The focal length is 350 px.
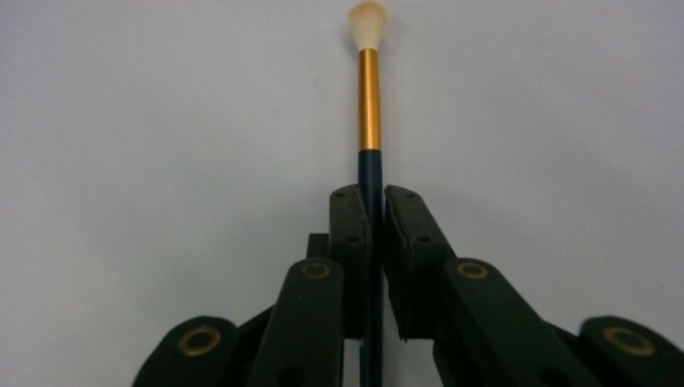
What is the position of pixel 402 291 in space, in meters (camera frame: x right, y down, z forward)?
(0.013, 0.021, 0.075)

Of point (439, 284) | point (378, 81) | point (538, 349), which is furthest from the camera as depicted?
point (378, 81)

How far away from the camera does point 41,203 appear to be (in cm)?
11.8

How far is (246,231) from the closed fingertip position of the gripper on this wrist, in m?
0.040

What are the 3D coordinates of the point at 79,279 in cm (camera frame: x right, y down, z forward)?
(-8.5, 2.8, 11.3)

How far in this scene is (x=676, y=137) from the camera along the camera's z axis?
0.383 feet

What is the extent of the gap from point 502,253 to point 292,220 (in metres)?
0.068

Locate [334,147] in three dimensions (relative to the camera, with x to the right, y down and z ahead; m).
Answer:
(-0.002, -0.016, 0.119)

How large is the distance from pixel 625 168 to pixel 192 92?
0.150 m

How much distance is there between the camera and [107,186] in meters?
0.119

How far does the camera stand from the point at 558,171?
0.115 m

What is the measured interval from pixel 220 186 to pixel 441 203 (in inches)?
2.90

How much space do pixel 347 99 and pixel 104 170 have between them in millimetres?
88

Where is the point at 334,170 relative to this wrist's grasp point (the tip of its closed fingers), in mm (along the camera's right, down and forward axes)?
(-11, -16, 5)

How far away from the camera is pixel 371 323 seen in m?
0.088

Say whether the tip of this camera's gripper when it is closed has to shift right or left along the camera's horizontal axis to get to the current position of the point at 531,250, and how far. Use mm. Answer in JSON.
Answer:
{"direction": "right", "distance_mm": 52}

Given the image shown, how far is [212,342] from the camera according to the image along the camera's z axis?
5.6cm

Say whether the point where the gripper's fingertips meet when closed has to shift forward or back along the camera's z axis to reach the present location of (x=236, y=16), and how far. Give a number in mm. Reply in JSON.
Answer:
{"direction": "forward", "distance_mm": 18}

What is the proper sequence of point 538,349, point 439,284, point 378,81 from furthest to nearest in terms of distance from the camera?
point 378,81, point 439,284, point 538,349

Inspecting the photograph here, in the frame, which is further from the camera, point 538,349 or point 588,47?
point 588,47

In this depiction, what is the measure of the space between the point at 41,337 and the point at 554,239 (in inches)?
6.51

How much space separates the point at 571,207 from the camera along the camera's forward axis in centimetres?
11.3

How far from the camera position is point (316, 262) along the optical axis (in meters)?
0.072

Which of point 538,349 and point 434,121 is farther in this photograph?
point 434,121

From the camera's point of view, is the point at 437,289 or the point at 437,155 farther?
the point at 437,155

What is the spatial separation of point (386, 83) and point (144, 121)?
8.7cm

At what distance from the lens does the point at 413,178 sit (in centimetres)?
11.6
